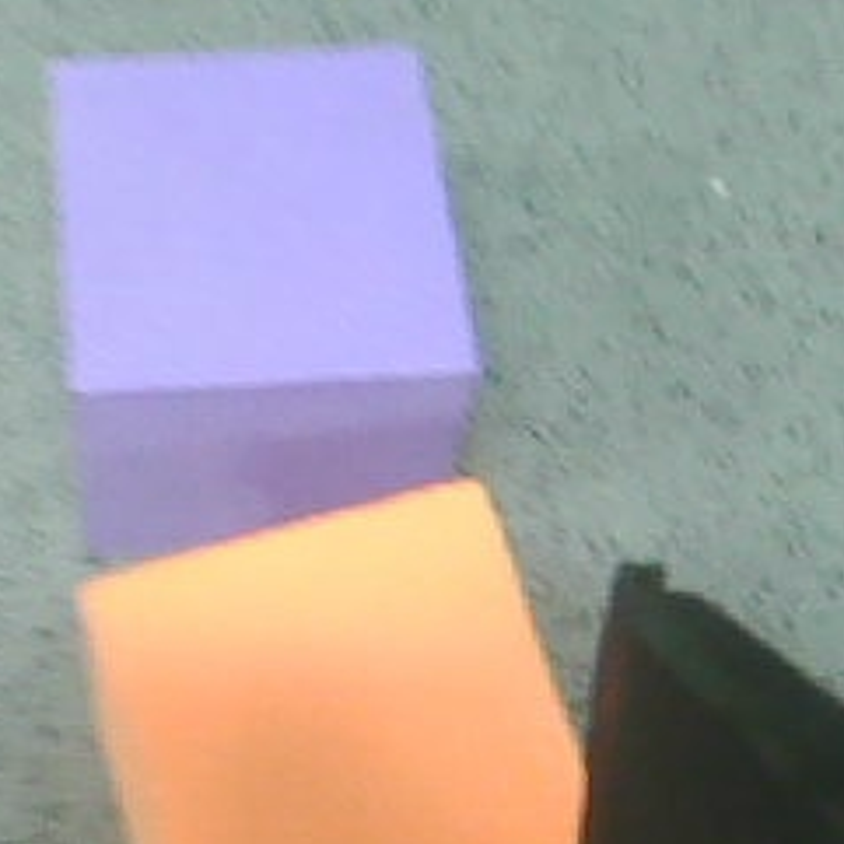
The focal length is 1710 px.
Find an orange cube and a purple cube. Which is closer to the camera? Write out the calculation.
Orange cube: pixel (344, 758), depth ≈ 22.2 cm
Purple cube: pixel (274, 355), depth ≈ 25.3 cm
Depths: 22.2 < 25.3
Closer: orange cube
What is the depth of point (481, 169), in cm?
34.3
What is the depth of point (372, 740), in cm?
22.4
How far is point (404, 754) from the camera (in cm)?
22.3
